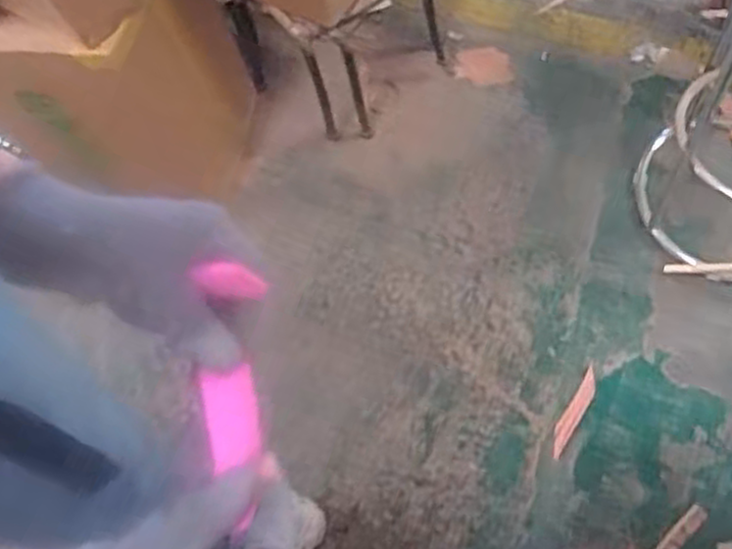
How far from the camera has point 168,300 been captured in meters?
0.40

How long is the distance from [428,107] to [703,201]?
25.23 inches

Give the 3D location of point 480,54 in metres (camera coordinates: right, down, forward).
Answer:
(0.272, -0.524, 1.712)

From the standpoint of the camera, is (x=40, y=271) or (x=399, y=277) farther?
(x=399, y=277)

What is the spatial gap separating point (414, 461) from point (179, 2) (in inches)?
35.37

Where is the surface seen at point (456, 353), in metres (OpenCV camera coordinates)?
(0.172, 0.139, 1.408)

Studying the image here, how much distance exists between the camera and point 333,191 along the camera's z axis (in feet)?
5.26

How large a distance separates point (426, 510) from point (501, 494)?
4.98 inches

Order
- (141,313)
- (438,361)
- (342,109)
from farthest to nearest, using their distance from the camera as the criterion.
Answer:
(342,109) → (438,361) → (141,313)

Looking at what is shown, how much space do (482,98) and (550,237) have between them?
0.39 metres

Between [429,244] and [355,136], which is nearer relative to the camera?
[429,244]

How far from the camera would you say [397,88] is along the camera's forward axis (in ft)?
5.64

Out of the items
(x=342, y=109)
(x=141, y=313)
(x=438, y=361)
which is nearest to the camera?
(x=141, y=313)

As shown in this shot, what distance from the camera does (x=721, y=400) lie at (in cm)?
131.7

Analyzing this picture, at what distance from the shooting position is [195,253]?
40.5 centimetres

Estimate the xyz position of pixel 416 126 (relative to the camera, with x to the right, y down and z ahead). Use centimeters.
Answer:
(11.7, -33.2, 165.4)

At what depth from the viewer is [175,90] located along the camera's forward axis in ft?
4.58

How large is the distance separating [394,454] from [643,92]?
94.1 centimetres

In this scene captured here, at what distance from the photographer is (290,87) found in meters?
1.70

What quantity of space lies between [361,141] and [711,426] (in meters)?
0.92

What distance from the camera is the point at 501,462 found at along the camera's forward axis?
1.34m

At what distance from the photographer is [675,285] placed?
4.638 feet

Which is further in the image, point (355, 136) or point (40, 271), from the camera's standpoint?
point (355, 136)
